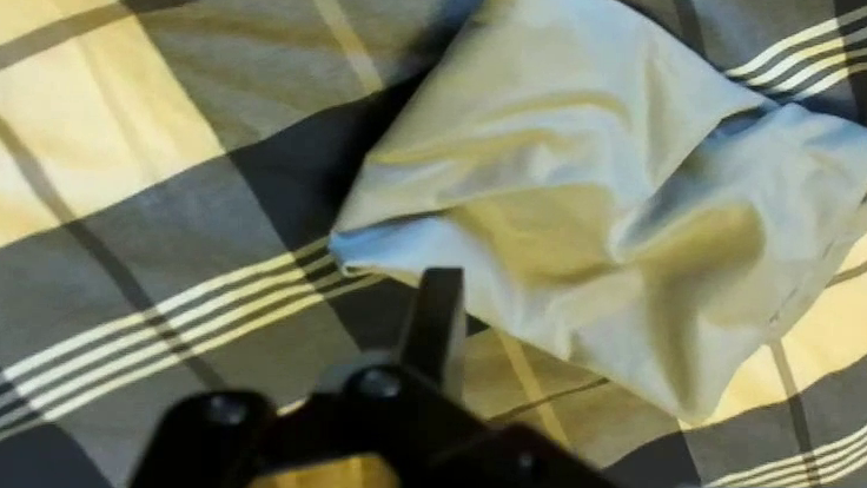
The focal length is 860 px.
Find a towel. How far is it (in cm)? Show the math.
Position in the image: (644, 202)
Edges: (541, 347), (688, 48)
Apparent size = sqrt((688 - 541)^2 + (347 - 48)^2) = 333 px
Physical size: about 17.3 cm
Depth = focal length * physical size / apparent size = 860 * 17.3 / 333 = 44.7 cm
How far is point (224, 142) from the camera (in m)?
0.406
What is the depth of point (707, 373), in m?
0.462
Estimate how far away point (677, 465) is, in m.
0.598
